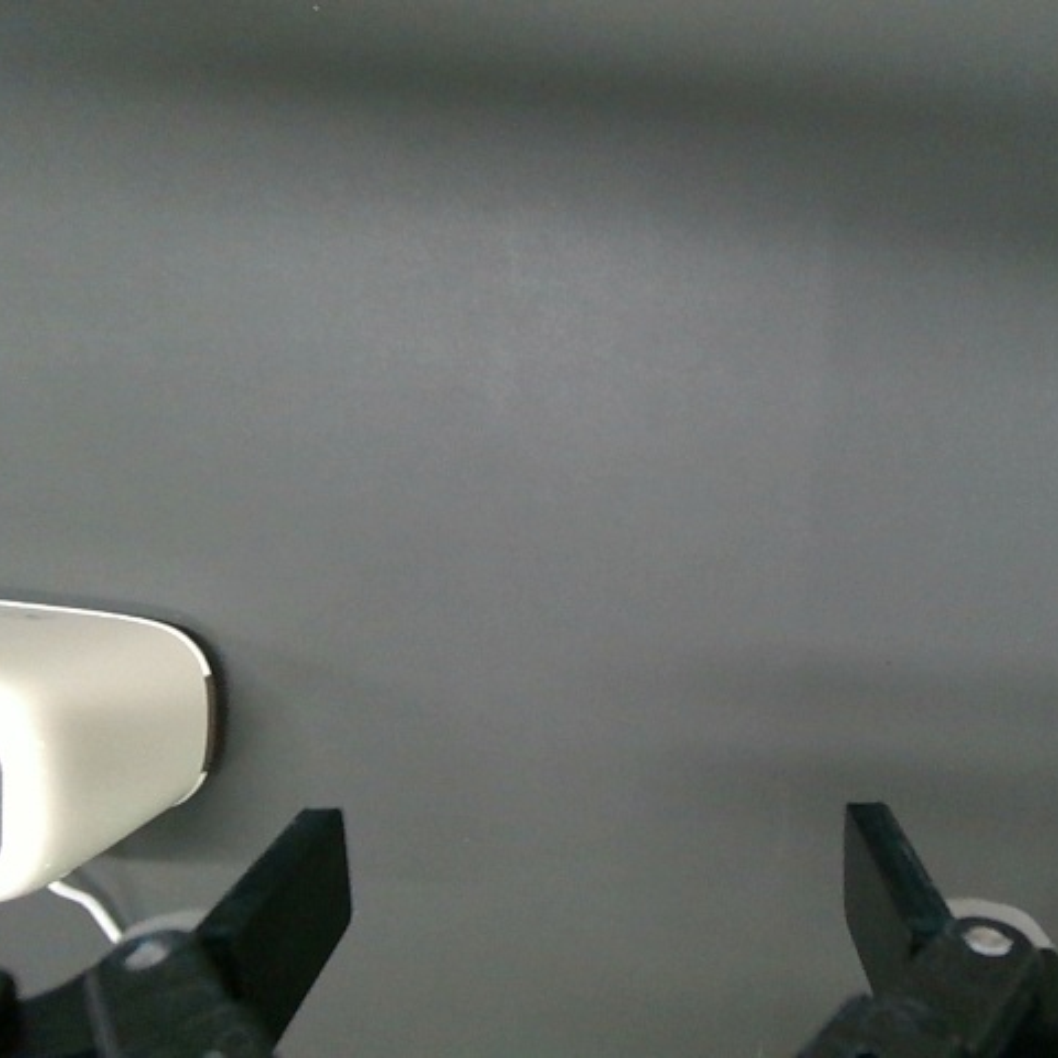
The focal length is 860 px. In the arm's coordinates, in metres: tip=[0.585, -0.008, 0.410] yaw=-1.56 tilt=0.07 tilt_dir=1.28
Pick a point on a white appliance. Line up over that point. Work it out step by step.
White appliance: at (51, 739)
Where the gripper would land: (678, 587)
Offset right in the image ≈ -0.330 m
Offset up in the image ≈ -0.056 m
Image right, in the arm's axes = (cos(yaw), sin(yaw)) = (cos(-1.56), sin(-1.56)) = (0.011, -1.000)
Image up, in the arm's axes = (-sin(yaw), cos(yaw)) = (1.000, 0.011)
Move = offset right × image right + offset up × image up = -0.330 × (0.011, -1.000) + (-0.056) × (1.000, 0.011) = (-0.060, 0.329) m
New position = tip + move = (0.585, -0.008) + (-0.060, 0.329) = (0.525, 0.321) m
Length of the move = √((-0.060)² + 0.329²) = 0.334 m
Lined up already (within 0.02 m)? 0.334 ≥ 0.02, so no
